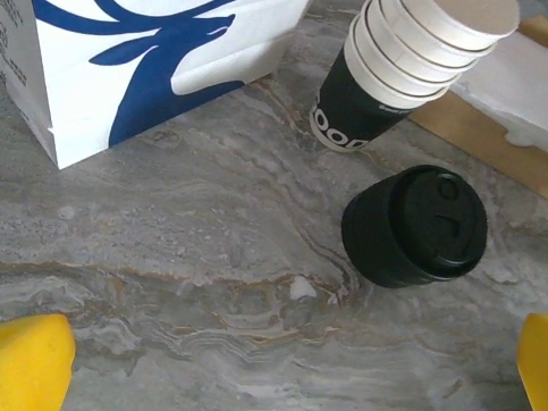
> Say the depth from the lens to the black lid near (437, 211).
32.5 cm
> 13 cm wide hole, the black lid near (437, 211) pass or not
Yes
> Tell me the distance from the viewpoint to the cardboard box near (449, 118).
44.5 cm
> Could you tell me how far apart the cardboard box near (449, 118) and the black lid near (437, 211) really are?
15.5 cm
